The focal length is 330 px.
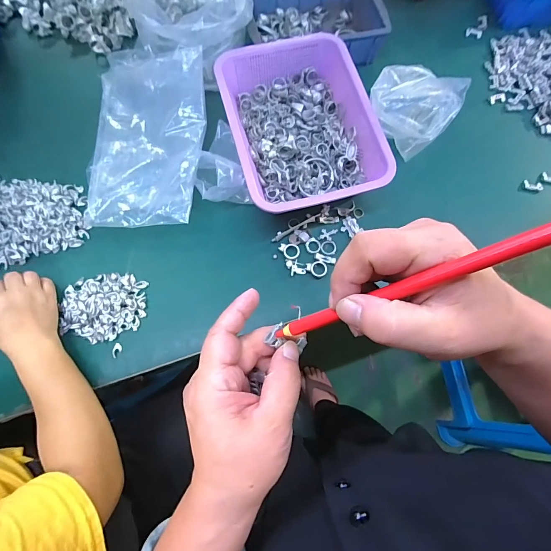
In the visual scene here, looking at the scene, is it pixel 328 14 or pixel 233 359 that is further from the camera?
pixel 328 14

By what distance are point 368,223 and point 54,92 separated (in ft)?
2.037

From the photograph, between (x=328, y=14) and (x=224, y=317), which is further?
(x=328, y=14)

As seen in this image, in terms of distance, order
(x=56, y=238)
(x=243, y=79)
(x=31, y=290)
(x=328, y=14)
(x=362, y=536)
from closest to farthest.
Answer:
(x=362, y=536), (x=31, y=290), (x=56, y=238), (x=243, y=79), (x=328, y=14)

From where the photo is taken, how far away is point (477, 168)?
0.584m

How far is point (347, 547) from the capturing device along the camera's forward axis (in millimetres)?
174

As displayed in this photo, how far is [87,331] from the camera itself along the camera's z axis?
487 millimetres

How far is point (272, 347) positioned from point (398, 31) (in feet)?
2.493

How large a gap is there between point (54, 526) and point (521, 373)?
429mm

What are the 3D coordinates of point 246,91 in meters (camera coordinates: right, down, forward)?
(-0.052, -0.328, 0.589)

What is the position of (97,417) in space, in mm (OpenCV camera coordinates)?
(-226, 180, 418)

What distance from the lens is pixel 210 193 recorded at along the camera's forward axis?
0.523 meters

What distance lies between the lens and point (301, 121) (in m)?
0.571

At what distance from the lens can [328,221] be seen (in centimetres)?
54.7

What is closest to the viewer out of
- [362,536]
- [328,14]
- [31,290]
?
[362,536]

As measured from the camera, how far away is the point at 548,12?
629 mm

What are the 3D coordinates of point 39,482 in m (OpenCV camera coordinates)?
(-0.254, 0.223, 0.356)

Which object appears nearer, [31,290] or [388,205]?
[31,290]

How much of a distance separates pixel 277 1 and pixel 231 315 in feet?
2.250

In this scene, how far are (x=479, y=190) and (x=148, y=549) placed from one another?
656 mm

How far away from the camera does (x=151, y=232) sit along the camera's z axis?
1.758 ft

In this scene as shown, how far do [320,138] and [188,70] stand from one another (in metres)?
0.240

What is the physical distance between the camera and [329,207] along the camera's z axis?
1.811ft
